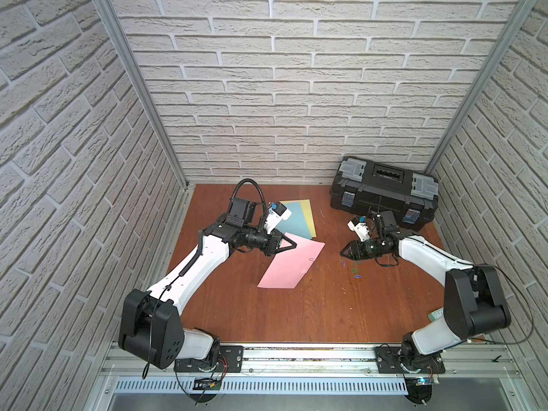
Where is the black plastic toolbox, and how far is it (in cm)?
(413, 195), 95.2 cm
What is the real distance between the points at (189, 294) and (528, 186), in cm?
92.0
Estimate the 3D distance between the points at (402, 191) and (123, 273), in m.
1.042
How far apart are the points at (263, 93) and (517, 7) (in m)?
0.795
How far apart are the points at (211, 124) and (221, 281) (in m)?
0.630
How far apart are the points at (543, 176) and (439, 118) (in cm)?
45.4
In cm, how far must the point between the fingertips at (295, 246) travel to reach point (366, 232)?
26.1
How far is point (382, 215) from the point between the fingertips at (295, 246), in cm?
27.6
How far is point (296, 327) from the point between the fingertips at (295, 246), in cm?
28.9
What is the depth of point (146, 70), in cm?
85.9
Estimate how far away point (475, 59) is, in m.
0.831
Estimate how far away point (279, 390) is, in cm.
71.0
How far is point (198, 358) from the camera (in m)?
0.618
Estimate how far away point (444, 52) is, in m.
0.818
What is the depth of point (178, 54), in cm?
82.1
